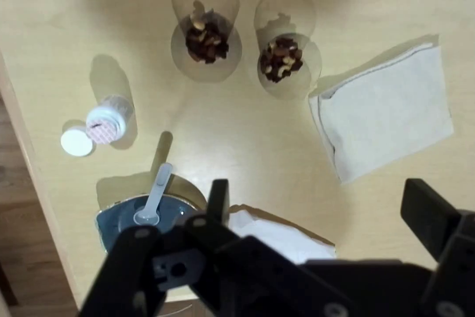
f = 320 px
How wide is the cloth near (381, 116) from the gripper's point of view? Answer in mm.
220 mm
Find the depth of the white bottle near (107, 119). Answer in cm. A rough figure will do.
41 cm
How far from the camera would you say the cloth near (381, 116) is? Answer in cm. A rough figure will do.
55 cm
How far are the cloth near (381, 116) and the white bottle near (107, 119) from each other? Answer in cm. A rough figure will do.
42 cm
